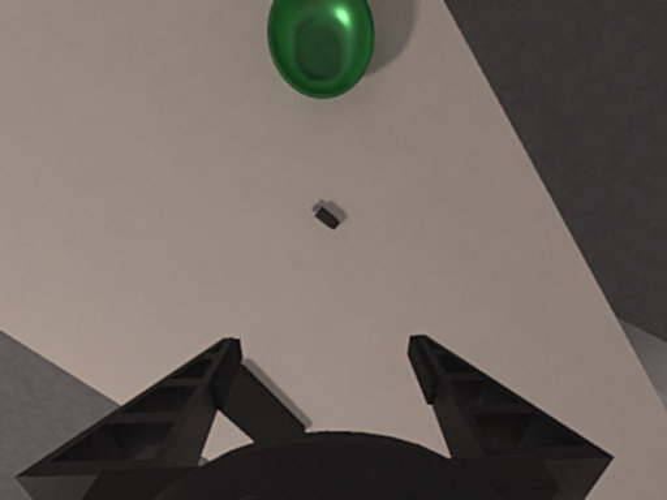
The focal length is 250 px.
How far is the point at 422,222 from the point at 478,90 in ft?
0.41

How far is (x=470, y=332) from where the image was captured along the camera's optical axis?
0.31 metres

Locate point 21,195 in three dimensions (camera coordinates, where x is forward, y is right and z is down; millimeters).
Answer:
(235, -296, -51)

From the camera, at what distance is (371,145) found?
23.4cm

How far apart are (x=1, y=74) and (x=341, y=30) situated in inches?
11.16

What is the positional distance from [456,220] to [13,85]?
415mm

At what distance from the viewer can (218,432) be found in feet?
1.12

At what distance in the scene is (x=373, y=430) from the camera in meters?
0.35

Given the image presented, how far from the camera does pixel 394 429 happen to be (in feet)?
1.16

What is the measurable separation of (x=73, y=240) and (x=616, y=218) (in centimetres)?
177.3

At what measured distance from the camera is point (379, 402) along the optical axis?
336 mm

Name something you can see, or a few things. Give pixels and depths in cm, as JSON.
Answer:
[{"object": "plug", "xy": [325, 216], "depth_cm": 24.6}, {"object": "bowl", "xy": [321, 44], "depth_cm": 20.5}, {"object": "phone", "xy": [258, 409], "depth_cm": 32.0}]

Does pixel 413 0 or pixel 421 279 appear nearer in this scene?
pixel 413 0

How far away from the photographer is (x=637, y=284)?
1.23 metres

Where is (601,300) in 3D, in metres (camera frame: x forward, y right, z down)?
(0.299, 0.323, 0.061)

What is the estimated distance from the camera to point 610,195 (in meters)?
1.08

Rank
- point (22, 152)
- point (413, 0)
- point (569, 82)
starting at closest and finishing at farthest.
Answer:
point (413, 0)
point (22, 152)
point (569, 82)
